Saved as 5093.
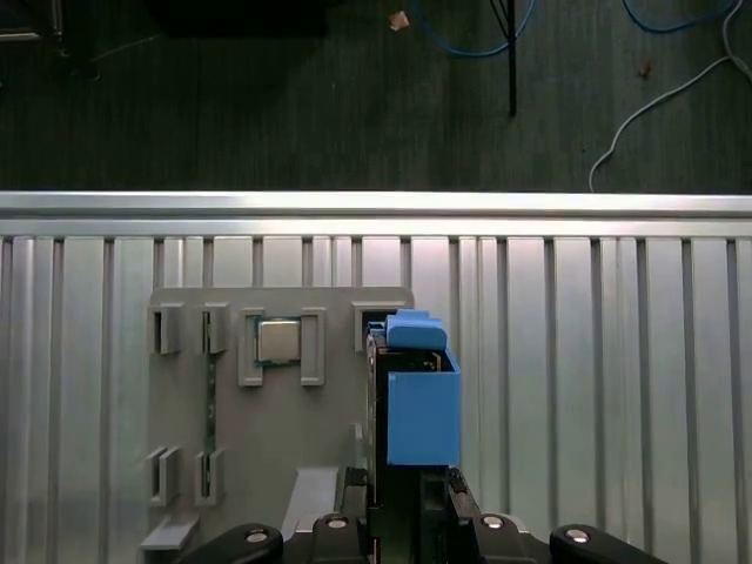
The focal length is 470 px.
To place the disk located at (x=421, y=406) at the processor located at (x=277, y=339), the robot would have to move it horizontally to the left in the image.
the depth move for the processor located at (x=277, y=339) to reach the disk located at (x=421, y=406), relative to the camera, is closer
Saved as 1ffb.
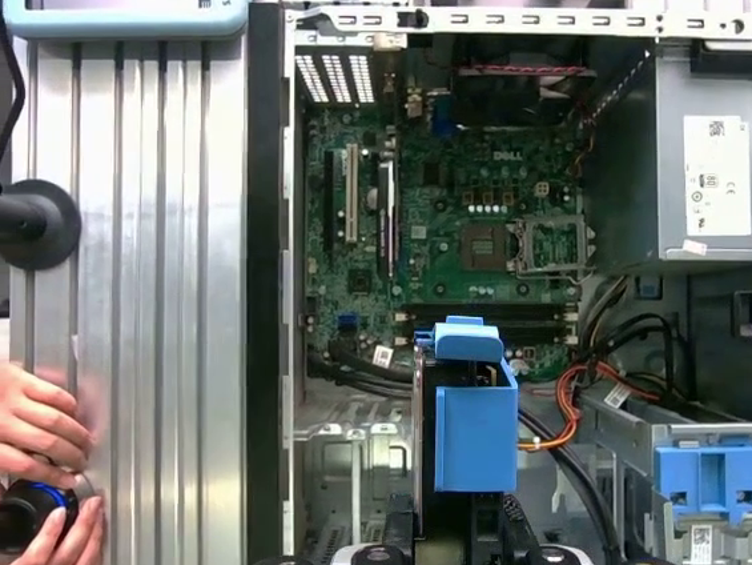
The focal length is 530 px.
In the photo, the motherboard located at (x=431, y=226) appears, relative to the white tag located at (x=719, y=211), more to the left.
